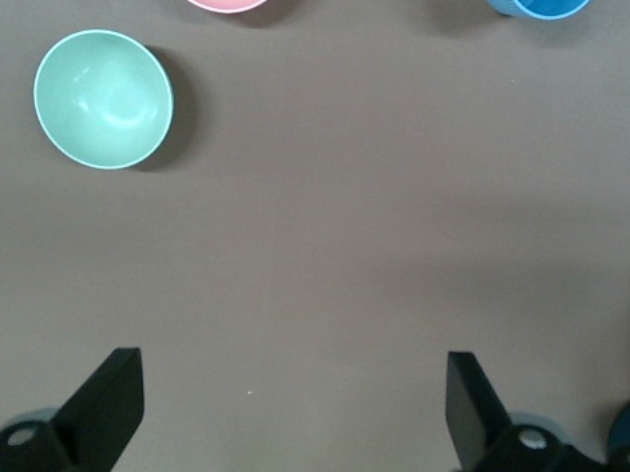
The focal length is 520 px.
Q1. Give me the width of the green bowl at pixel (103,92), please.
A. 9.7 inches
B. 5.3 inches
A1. B. 5.3 inches

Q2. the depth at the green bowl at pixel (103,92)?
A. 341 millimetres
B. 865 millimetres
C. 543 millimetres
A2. C. 543 millimetres

